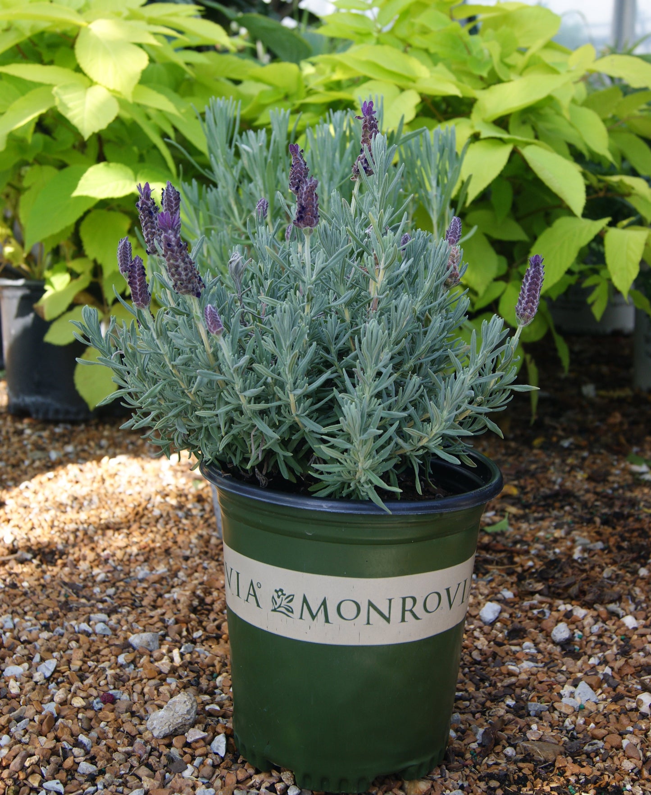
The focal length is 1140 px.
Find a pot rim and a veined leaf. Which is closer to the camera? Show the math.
Pot rim: at (369, 506), depth ≈ 67.9 cm
Veined leaf: at (515, 94), depth ≈ 107.8 cm
Compare the depths: 67.9 < 107.8
Answer: pot rim
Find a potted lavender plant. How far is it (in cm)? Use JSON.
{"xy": [330, 456], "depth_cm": 68.5}
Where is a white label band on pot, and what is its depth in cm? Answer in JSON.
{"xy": [346, 603], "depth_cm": 70.7}
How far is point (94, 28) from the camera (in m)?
1.10
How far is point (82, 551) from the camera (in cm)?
108.0
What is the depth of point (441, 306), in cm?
74.7
